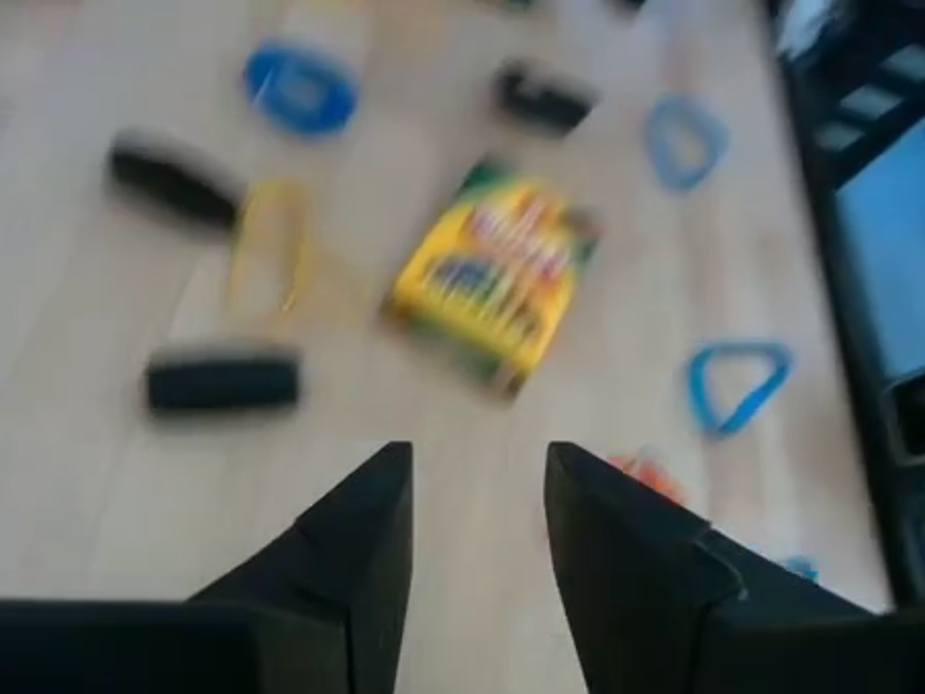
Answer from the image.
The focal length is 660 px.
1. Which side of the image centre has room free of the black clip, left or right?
right
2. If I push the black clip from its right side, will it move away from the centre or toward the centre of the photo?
away from the centre
